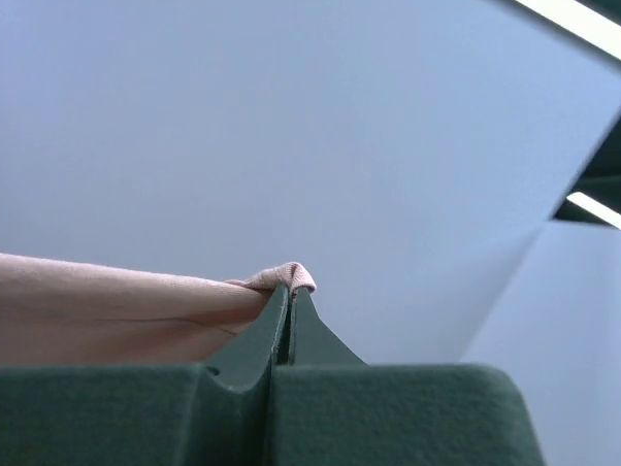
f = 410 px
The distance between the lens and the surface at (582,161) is 741 mm.
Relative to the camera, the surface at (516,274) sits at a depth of 769 mm.
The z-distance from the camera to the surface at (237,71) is 760 mm.
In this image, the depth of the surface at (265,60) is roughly 754 mm.
